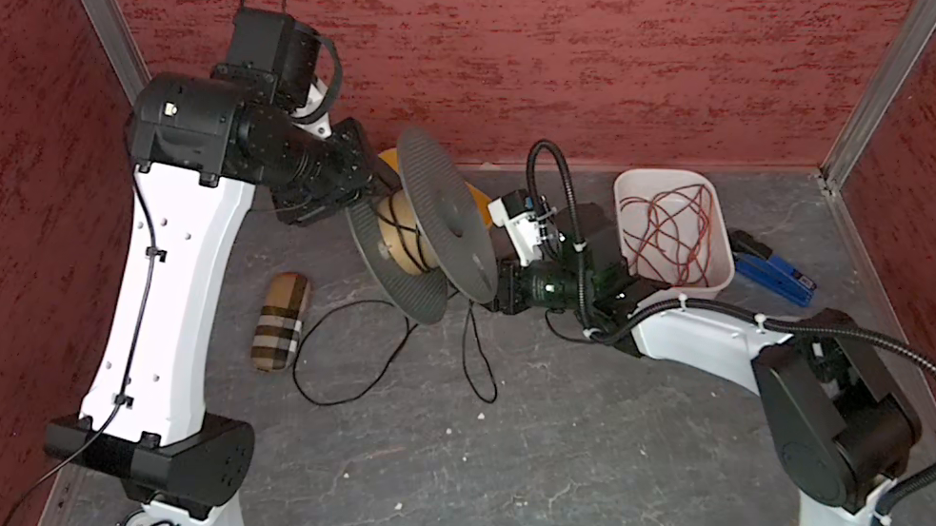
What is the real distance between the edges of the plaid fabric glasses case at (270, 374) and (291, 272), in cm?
16.3
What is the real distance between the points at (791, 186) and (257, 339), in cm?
93.0
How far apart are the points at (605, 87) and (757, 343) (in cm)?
65.5
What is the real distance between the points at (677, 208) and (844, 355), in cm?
65.5
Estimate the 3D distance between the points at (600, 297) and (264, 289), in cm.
54.8
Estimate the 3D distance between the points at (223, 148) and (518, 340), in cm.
65.3
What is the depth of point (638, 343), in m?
0.711
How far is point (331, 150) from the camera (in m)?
0.602
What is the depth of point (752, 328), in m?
0.576
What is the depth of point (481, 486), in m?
0.884
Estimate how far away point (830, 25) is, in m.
1.041
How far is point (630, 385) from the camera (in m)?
0.974
